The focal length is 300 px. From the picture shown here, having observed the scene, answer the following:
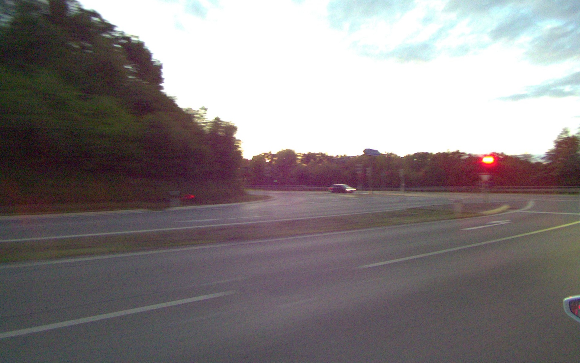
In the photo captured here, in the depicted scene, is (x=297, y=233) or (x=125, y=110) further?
(x=125, y=110)

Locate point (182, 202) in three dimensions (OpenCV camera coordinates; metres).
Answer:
(-8.37, 1.39, 22.72)

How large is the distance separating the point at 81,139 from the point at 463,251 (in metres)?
21.7

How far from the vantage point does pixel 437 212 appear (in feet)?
56.8

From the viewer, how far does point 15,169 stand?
17.4m

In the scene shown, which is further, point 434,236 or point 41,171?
point 41,171

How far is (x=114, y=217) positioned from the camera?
47.5 feet

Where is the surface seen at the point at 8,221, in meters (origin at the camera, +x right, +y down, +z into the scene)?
(-12.54, 1.59, 13.17)

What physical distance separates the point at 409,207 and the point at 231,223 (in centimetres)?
1471

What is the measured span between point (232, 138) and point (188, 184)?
7.85m

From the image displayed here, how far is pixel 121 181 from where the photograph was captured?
2069cm

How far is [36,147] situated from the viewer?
1863 cm

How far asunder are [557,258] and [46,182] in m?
23.3

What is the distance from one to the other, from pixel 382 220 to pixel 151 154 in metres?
17.2

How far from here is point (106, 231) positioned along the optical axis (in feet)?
32.5

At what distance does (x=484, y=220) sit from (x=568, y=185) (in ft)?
161

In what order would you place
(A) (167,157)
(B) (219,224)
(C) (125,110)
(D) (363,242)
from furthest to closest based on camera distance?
(C) (125,110), (A) (167,157), (B) (219,224), (D) (363,242)

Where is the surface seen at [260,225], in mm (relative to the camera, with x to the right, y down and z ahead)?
(-1257, 1611, 11840)

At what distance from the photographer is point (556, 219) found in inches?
538

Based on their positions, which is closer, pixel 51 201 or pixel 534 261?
pixel 534 261

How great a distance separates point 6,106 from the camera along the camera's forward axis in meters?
17.1

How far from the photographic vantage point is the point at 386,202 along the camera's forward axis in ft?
81.3

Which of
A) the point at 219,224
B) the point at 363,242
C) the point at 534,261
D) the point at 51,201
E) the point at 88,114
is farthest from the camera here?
the point at 88,114
